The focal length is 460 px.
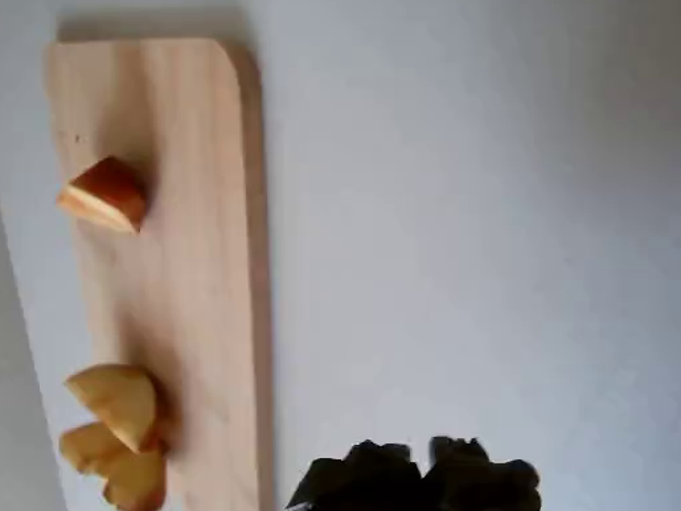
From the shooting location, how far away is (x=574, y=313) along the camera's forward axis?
114 mm

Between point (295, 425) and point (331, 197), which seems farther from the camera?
point (295, 425)

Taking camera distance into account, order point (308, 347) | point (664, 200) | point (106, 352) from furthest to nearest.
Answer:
point (106, 352)
point (308, 347)
point (664, 200)

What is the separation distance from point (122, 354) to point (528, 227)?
25.1cm

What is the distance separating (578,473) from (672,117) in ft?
0.298

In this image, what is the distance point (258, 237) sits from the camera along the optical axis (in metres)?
0.171

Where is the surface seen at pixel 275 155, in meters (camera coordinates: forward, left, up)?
(0.158, 0.022, 0.034)

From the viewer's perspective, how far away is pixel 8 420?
443 mm

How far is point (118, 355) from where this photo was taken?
281 mm

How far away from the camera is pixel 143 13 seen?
0.585ft

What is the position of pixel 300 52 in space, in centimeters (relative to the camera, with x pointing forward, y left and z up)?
(14.0, 1.2, 6.1)

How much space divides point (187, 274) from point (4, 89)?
0.655 ft

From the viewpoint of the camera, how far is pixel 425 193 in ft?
0.421

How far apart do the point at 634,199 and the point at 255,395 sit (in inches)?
6.15

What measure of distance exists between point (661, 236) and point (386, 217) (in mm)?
66

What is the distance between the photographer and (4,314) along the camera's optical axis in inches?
16.36

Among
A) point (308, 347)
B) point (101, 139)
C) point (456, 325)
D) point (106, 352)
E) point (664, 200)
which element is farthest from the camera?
point (106, 352)

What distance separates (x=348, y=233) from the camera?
0.148 meters

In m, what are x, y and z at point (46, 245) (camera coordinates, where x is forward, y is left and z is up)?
(0.316, 0.208, 0.007)

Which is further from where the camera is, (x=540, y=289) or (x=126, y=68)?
(x=126, y=68)

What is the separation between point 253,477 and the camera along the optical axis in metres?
0.219

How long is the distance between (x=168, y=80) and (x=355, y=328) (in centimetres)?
11.7

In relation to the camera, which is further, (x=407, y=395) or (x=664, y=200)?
(x=407, y=395)
